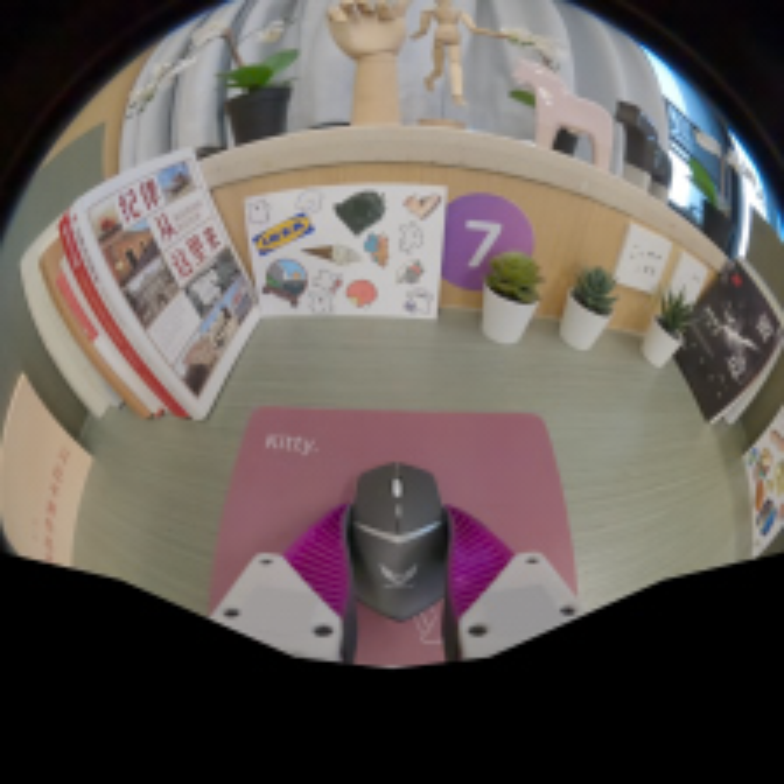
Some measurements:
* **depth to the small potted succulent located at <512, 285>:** 276mm
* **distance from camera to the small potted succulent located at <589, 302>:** 280mm
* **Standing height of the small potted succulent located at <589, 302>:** 90mm
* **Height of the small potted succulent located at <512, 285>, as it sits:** 90mm
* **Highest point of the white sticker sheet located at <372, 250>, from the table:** 141mm
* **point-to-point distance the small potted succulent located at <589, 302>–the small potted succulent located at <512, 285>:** 101mm
